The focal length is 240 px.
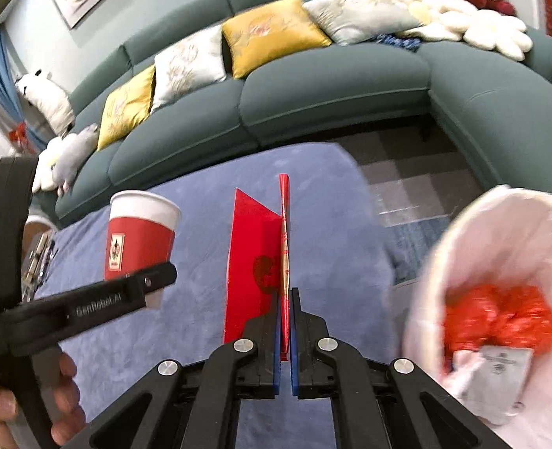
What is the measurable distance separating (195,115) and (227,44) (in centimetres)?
50.6

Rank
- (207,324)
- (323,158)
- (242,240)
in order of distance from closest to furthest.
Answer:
(242,240) → (207,324) → (323,158)

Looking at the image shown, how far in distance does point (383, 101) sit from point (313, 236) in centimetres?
67.9

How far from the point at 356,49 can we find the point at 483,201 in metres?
0.862

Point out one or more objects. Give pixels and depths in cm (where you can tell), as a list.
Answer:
- red folded envelope [256, 264]: 12.8 cm
- white-lined trash bin [433, 256]: 13.6 cm
- grey packet [492, 382]

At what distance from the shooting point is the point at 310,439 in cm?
15.3

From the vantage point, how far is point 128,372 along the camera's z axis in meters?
0.247

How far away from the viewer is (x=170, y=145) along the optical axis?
2.806 feet

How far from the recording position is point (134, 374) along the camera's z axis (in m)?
0.243

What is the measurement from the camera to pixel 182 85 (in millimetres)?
935

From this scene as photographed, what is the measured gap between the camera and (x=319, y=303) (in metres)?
0.232

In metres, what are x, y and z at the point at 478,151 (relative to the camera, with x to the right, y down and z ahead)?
(0.504, -0.194, 0.434)

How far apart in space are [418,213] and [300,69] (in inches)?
25.29

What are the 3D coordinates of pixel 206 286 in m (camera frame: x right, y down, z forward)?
(-0.087, 0.077, 0.291)

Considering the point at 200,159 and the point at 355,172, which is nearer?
the point at 355,172

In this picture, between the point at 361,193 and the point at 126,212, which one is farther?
the point at 361,193

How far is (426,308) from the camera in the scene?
0.115m

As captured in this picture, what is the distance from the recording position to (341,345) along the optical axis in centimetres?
7.6
